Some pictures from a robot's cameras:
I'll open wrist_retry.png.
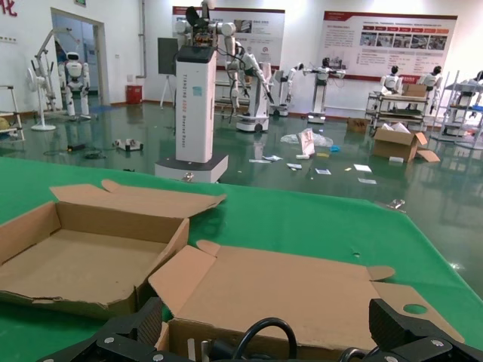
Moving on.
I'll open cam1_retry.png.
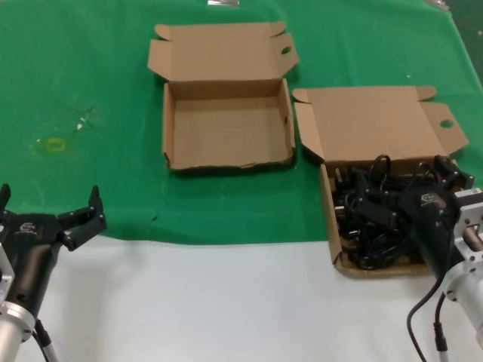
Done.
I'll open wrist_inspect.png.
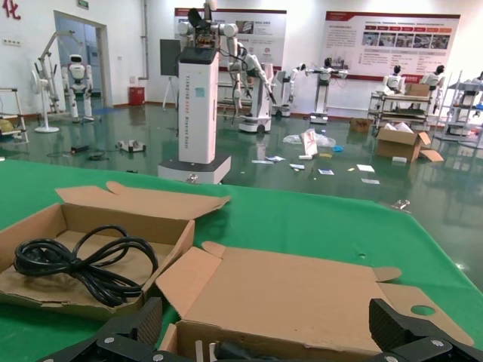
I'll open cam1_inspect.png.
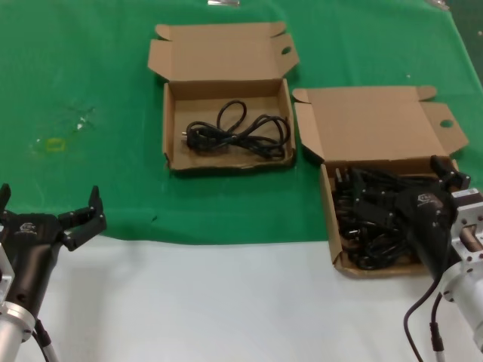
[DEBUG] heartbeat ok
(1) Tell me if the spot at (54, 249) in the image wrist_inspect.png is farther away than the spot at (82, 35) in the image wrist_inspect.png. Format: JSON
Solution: {"value": false}
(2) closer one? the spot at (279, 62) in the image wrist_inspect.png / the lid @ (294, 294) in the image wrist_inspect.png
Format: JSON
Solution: {"value": "lid @ (294, 294) in the image wrist_inspect.png"}
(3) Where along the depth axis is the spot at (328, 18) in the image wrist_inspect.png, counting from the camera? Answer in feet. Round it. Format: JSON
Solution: {"value_ft": 19}
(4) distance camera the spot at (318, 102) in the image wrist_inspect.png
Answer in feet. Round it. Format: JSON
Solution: {"value_ft": 20}
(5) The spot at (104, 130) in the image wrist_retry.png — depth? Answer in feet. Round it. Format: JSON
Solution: {"value_ft": 17}
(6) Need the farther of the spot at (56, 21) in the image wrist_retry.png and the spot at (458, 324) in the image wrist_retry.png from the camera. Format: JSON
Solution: {"value": "spot at (56, 21) in the image wrist_retry.png"}
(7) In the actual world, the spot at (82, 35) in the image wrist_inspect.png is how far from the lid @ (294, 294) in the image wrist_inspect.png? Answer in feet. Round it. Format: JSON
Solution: {"value_ft": 23}
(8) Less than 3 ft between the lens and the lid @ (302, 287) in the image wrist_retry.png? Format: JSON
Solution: {"value": true}
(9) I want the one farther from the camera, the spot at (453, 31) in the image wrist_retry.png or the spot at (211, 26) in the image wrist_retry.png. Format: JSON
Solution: {"value": "spot at (453, 31) in the image wrist_retry.png"}
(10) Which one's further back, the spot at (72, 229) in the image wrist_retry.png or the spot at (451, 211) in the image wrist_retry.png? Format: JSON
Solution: {"value": "spot at (451, 211) in the image wrist_retry.png"}
